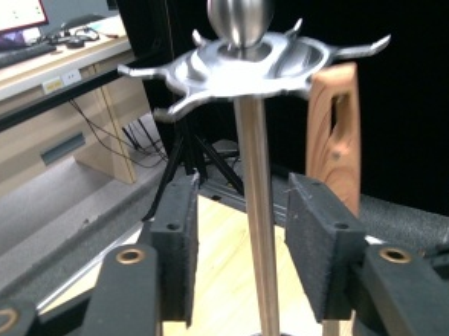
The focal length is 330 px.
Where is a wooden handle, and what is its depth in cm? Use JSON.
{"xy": [336, 90], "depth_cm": 11.6}
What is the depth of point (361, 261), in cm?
7.6
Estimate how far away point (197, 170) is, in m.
1.668
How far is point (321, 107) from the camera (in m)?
0.120
